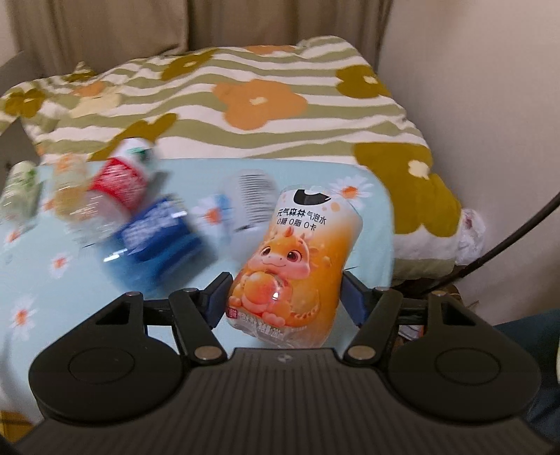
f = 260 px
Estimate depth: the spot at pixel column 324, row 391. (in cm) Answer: 4.4 cm from the camera.
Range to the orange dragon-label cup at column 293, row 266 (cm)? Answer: The orange dragon-label cup at column 293, row 266 sits about 11.5 cm away.
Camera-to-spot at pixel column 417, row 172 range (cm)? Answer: Around 38.5 cm.
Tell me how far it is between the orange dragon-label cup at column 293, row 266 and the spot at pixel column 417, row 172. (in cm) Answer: ~35.8 cm
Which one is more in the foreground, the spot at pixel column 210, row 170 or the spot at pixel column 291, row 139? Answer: The closer one is the spot at pixel column 210, row 170.
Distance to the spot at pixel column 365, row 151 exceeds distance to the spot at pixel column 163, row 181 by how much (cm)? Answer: That's about 14.8 cm.
